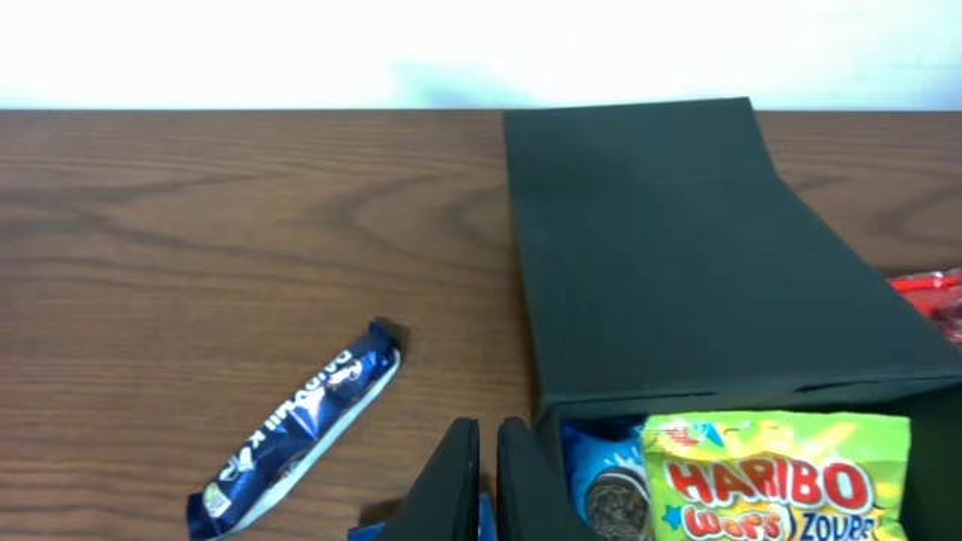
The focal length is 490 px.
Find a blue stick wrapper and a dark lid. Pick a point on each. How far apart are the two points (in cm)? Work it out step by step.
Blue stick wrapper: pixel (268, 465), depth ≈ 26.5 cm
Dark lid: pixel (699, 290), depth ≈ 26.4 cm
Gap across the image ≈ 25.3 cm
Depth gap = 26.5 − 26.4 = 0.1 cm
Total distance = √(gap across the image² + depth gap²) = √(25.3² + 0.1²) = 25.3 cm
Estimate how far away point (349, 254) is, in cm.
34.4
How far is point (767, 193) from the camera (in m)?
0.342
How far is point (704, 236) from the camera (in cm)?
30.2
